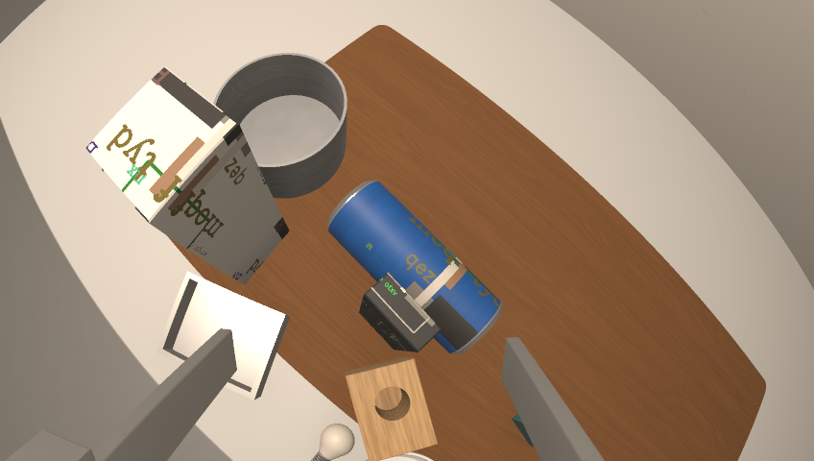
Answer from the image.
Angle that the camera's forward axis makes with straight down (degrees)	18°
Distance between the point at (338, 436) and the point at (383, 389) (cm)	5.0 centimetres
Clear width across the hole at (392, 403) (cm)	2.3 centimetres
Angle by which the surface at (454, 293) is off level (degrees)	0°
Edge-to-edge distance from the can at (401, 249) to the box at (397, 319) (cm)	0.7 centimetres
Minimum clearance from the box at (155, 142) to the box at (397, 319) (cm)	8.3 centimetres
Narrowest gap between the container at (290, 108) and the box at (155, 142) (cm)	0.6 centimetres
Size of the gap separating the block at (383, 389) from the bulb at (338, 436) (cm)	0.7 centimetres
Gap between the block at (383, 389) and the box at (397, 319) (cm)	0.7 centimetres
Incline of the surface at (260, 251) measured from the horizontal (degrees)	90°
